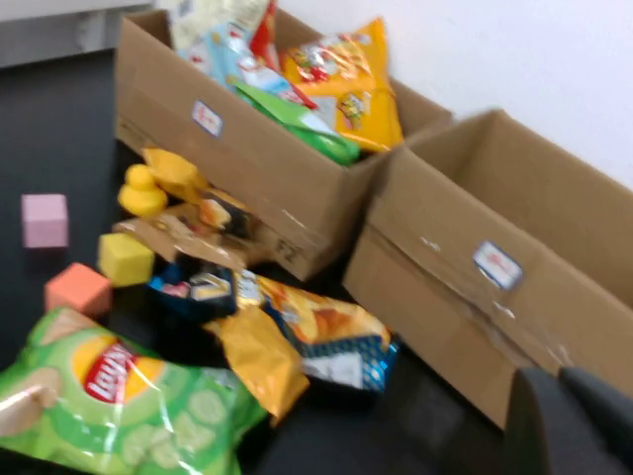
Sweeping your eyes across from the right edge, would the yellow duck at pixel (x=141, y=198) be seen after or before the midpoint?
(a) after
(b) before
a
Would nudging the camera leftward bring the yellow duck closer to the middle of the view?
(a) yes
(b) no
a
